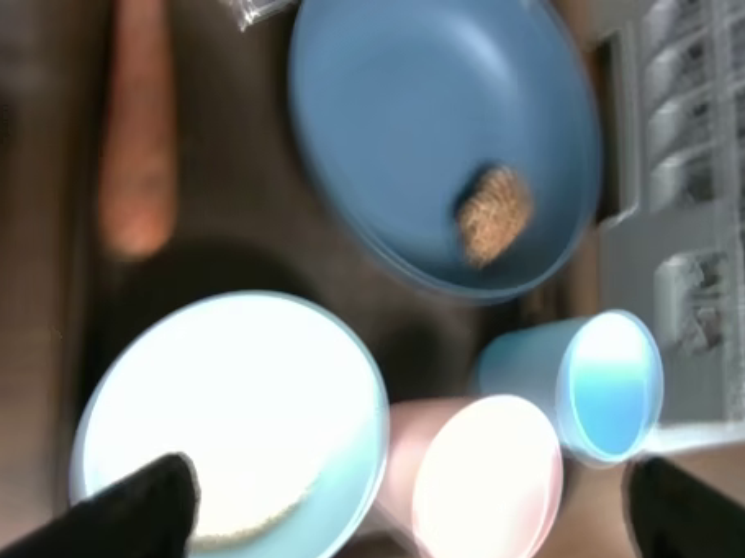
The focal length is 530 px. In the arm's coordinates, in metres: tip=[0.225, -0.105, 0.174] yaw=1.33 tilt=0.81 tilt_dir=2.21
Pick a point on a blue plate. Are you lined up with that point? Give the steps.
Blue plate: at (439, 90)
Where the gripper would land if it went straight down: (200, 414)
Error right in the image ≈ 0.131 m
Error up in the image ≈ 0.195 m
Image right, in the arm's axes = (cos(yaw), sin(yaw)) = (cos(1.33), sin(1.33)) = (0.238, 0.971)
Image up, in the arm's axes = (-sin(yaw), cos(yaw)) = (-0.971, 0.238)
Move = error right · image right + error up · image up = 0.131 · (0.238, 0.971) + 0.195 · (-0.971, 0.238) = (-0.158, 0.174) m
Goal = tip + move = (0.225, -0.105) + (-0.158, 0.174) = (0.067, 0.069) m
Length of the move = √((-0.158)² + 0.174²) = 0.235 m
Lined up (within 0.02 m)? 0.235 ≥ 0.02, so no
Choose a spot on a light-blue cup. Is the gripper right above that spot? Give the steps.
Light-blue cup: at (560, 354)
Where the gripper would land if it went straight down: (200, 414)
Error right in the image ≈ 0.153 m
Error up in the image ≈ 0.029 m
Image right, in the arm's axes = (cos(yaw), sin(yaw)) = (cos(1.33), sin(1.33)) = (0.238, 0.971)
Image up, in the arm's axes = (-sin(yaw), cos(yaw)) = (-0.971, 0.238)
Move = error right · image right + error up · image up = 0.153 · (0.238, 0.971) + 0.029 · (-0.971, 0.238) = (0.008, 0.155) m
Goal = tip + move = (0.225, -0.105) + (0.008, 0.155) = (0.233, 0.050) m
Length of the move = √(0.008² + 0.155²) = 0.155 m
Lined up (within 0.02 m)? 0.155 ≥ 0.02, so no
